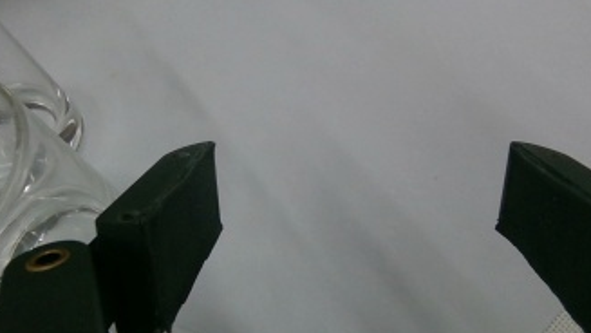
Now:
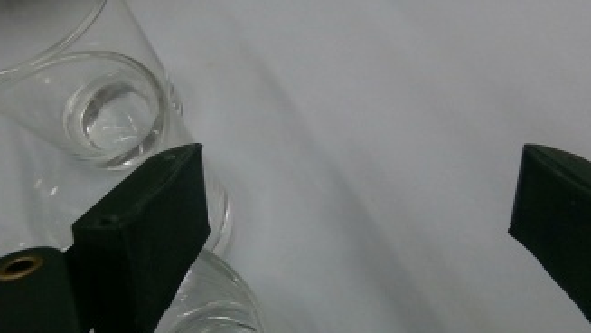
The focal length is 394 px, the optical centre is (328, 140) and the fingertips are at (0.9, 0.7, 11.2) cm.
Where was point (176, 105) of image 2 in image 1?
[75, 124]
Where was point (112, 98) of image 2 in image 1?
out of view
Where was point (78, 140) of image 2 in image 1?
out of view
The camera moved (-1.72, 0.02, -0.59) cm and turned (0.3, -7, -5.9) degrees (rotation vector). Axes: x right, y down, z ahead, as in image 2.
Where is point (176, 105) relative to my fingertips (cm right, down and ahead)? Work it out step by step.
Match in image 1: (75, 124)
Lens distortion: small
With the camera's turn undone = (75, 124) rotated by (-0.3, 7, 5.9) degrees = (141, 105)
Shift in x = 141 − 176 = -35 px
Pixels from centre = 141 − 328 = -187 px
Depth = (focal length × move right − pixels from centre × move ahead) ÷ shift = (394 × (-1.72) − (-187) × (-0.59)) ÷ (-35) = (-677.68 − 110.33) ÷ (-35) = -788.01 ÷ (-35) = 22.5 cm
Right of the camera = (x − centre x) × depth ÷ focal length = (176 − 328) × 22.5 ÷ 394 = -8.7 cm
Down from the camera = (y − centre y) × depth ÷ focal length = (105 − 140) × 22.5 ÷ 394 = -2.0 cm
From the fingertips = (right, down, depth) − fingertips = (-8.7, -2.0, 22.5) − (0.9, 0.7, 11.2) = (-9.6, -2.7, 11.3) cm
Would closing now pinch that exact spot? no
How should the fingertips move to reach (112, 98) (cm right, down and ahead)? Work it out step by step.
Match in image 1: out of view, so can't triangulate
Depth ≈ 21.6 cm
Right of the camera = (x − centre x) × depth ÷ focal length = (112 − 328) × 21.6 ÷ 394 = -11.8 cm
Down from the camera = (y − centre y) × depth ÷ focal length = (98 − 140) × 21.6 ÷ 394 = -2.3 cm
From the fingertips = (right, down, depth) − fingertips = (-11.8, -2.3, 21.6) − (0.9, 0.7, 11.2) = (-12.7, -3.0, 10.4) cm
Would closing now pinch that exact spot? no
